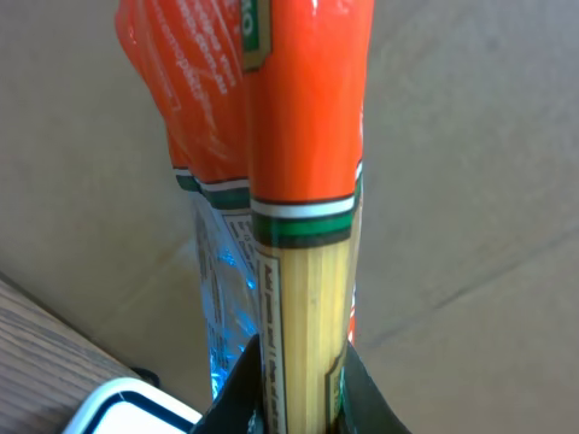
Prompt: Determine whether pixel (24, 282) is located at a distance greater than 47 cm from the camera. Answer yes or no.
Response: No

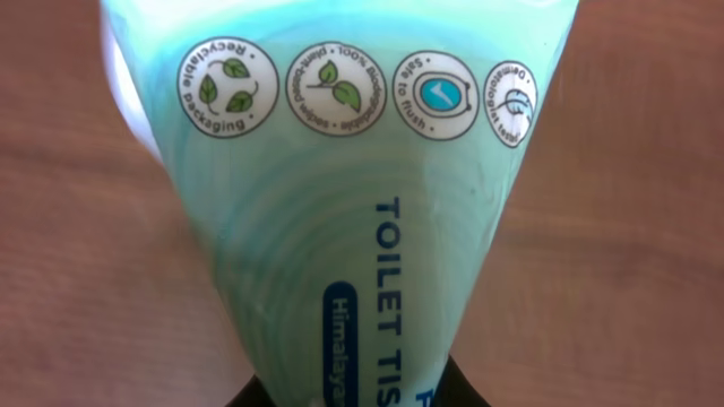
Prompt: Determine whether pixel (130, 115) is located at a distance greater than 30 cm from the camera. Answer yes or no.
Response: No

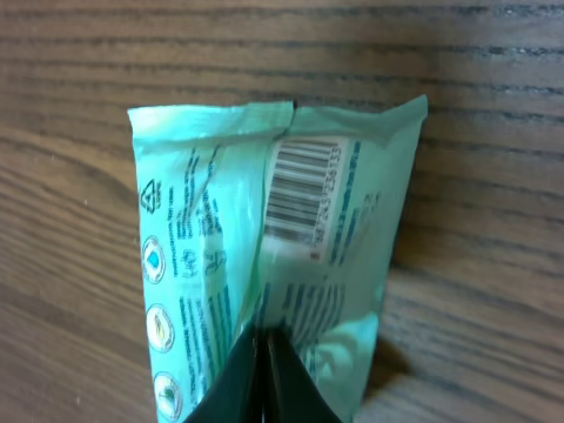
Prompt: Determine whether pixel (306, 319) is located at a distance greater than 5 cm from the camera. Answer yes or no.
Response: Yes

